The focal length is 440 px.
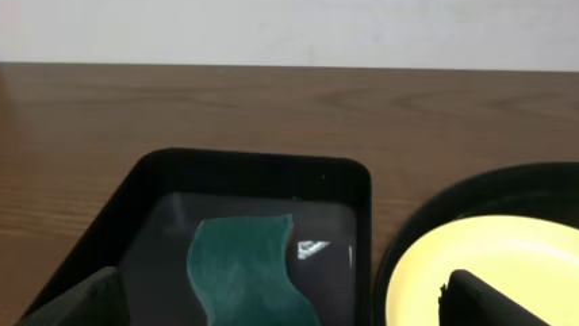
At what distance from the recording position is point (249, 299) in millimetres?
258

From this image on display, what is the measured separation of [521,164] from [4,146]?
51.7cm

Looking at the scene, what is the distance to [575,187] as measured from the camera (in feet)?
1.197

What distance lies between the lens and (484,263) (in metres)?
0.302

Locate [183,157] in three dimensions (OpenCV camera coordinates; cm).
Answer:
(-8.9, -0.5, 36.8)

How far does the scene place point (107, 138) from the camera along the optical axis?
0.466 meters

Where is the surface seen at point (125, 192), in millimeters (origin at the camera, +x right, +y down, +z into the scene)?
(-126, 23, 336)

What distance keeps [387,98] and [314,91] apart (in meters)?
0.089

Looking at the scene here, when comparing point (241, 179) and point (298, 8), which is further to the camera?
point (298, 8)

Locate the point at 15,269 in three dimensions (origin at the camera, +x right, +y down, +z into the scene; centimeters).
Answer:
(-19.9, 7.8, 31.9)

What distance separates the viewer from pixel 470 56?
0.564m

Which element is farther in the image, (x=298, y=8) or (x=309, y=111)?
(x=298, y=8)

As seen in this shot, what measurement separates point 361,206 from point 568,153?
8.93 inches

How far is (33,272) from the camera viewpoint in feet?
1.038

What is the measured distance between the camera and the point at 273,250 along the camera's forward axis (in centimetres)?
28.9

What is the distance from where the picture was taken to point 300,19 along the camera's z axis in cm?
55.9

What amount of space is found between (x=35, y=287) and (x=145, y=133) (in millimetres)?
204

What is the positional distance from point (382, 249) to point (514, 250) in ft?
0.293

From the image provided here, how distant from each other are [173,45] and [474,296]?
58.6 cm

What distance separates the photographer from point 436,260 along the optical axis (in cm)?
29.6

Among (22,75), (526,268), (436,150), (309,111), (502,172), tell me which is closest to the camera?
(526,268)

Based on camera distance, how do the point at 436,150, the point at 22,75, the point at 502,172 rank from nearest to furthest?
1. the point at 502,172
2. the point at 436,150
3. the point at 22,75

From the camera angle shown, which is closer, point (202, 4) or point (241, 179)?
point (241, 179)
